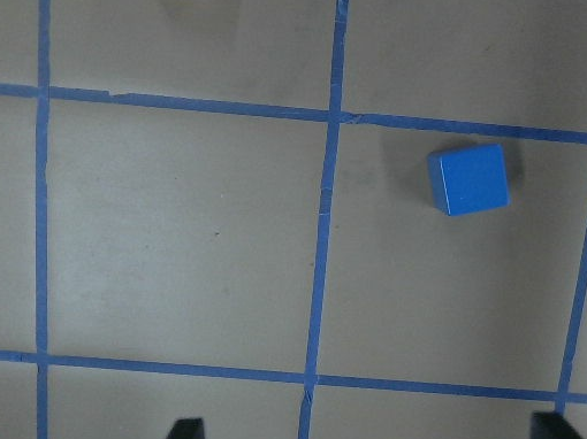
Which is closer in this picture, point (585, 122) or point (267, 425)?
point (585, 122)

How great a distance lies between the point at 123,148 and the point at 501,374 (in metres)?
0.39

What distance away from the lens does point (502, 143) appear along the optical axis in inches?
17.87

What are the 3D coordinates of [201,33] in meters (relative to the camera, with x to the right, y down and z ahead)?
(-0.075, -0.154, 0.453)

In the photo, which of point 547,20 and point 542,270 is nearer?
point 547,20

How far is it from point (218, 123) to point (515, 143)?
25.5 cm

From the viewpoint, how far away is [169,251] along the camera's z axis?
480 mm

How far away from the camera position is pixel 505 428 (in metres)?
0.49

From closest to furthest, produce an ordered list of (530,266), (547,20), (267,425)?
(547,20), (530,266), (267,425)

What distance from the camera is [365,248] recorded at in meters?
0.47

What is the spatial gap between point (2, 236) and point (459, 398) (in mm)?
437

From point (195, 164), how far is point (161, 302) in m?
0.13

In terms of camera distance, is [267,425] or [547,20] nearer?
[547,20]

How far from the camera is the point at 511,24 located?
17.34 inches

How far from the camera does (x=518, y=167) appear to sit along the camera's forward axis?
17.95 inches

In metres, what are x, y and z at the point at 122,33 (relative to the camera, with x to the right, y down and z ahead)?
(-0.141, -0.154, 0.456)

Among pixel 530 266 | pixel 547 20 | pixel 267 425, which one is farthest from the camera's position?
pixel 267 425

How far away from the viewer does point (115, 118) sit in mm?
466

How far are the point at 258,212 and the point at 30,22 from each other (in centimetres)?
24.3

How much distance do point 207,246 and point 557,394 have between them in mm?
352

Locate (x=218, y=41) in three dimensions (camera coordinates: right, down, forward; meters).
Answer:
(-0.062, -0.147, 0.453)

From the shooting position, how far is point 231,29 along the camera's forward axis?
45.1cm

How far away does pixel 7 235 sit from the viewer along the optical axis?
1.587 feet
